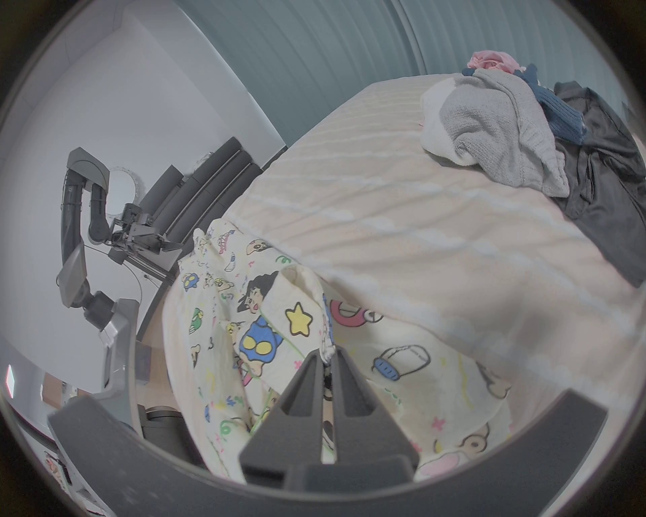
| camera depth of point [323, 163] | 35 centimeters |
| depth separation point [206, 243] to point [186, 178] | 101 centimeters |
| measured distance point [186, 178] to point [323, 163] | 175 centimeters |
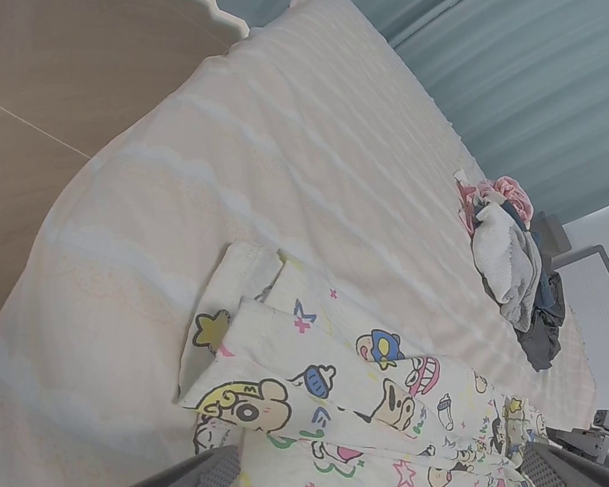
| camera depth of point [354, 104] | 46 centimeters |
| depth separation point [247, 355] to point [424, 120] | 66 centimeters |
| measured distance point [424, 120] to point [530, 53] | 91 centimeters |
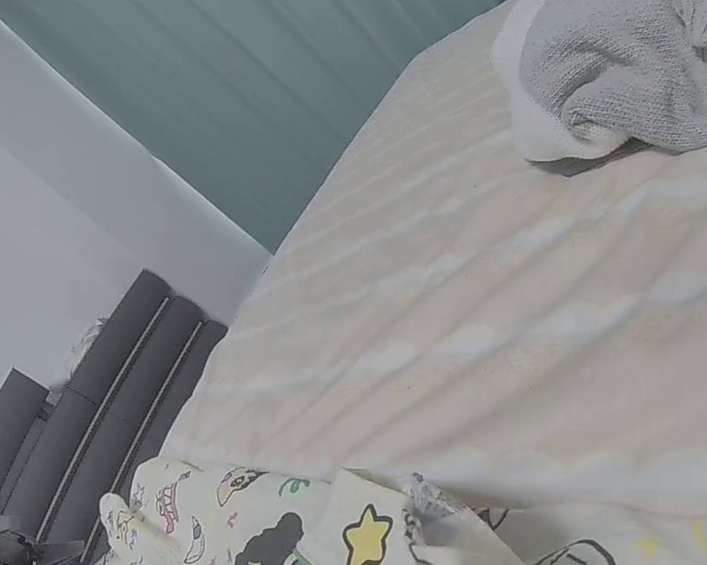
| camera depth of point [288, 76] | 169 centimeters |
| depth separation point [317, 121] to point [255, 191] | 35 centimeters |
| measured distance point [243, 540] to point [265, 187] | 202 centimeters |
